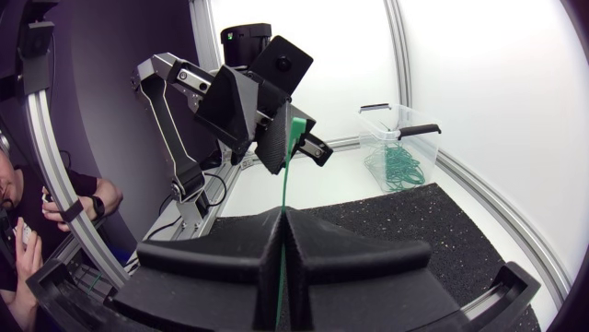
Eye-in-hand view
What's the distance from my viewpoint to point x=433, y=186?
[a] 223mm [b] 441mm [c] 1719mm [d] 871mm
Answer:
[b]
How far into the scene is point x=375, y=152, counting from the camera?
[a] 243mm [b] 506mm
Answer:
[b]
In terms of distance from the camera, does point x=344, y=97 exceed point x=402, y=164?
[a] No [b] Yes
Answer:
[b]
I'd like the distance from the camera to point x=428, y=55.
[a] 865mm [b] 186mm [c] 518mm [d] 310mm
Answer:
[c]
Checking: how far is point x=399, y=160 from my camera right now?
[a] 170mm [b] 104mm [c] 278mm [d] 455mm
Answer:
[d]
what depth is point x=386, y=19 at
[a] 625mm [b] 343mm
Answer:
[a]
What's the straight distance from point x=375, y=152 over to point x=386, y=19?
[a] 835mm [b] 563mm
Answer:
[b]
